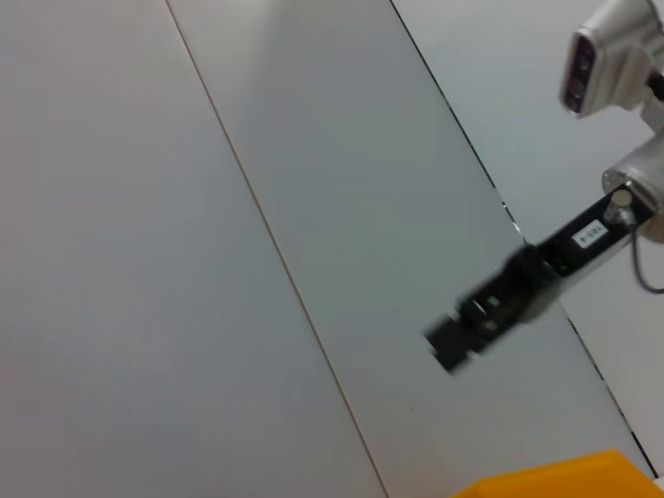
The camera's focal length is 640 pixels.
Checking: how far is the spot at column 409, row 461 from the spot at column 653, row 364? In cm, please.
38.2
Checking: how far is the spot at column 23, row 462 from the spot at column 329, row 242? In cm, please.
38.4
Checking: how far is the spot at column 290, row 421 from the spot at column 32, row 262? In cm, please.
27.1
